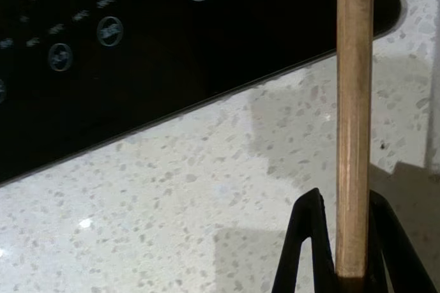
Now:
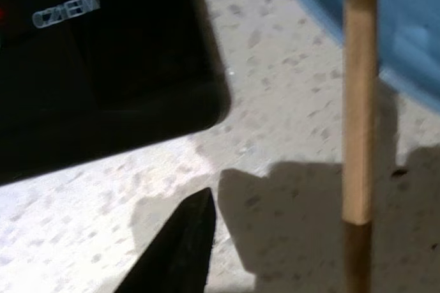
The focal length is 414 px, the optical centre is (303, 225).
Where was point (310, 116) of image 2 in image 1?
out of view
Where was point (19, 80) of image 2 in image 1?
[226, 13]
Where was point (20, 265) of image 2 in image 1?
[206, 180]
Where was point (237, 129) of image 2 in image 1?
[412, 34]
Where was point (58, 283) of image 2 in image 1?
[237, 194]
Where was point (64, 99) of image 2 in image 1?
[261, 23]
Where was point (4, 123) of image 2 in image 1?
[210, 50]
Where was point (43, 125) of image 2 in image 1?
[241, 48]
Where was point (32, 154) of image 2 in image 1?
[229, 74]
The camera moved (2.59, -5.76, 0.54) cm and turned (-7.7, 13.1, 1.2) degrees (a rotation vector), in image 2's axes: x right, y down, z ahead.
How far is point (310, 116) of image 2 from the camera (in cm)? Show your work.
In image 1: out of view, so can't triangulate
Estimated depth ≈ 13.5 cm
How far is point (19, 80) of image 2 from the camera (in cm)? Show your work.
In image 1: (226, 13)
Lens distortion: small
With the camera's turn undone = (226, 13) rotated by (7.7, -13.1, -1.2) degrees = (104, -81)
Parallax in y = -81 - 80 = -161 px
Pixels from centre = -81 - 225 = -306 px
Depth = (focal length × move down - pixels from centre × move ahead) / parallax = (414 × (-5.76) - (-306) × 0.54) / (-161) = (-2384.64 - (-165.24)) / (-161) = -2219.4 / (-161) = 13.8 cm
